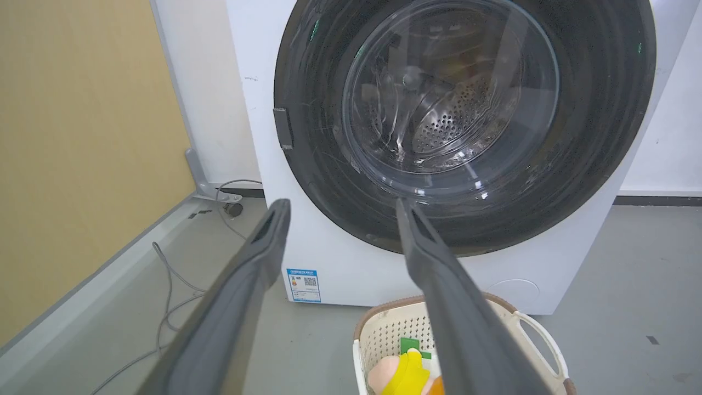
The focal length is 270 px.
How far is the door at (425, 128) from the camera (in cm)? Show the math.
Physical size ≈ 48.8 cm
Endpoints: (277, 128), (638, 128)
Apparent size = 638 − 277 = 361 px
Depth = focal length × physical size / apparent size = 270 × 48.8 / 361 = 36.5 cm
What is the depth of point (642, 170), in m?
0.894
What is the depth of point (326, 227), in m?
0.525
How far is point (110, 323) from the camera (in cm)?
66.7
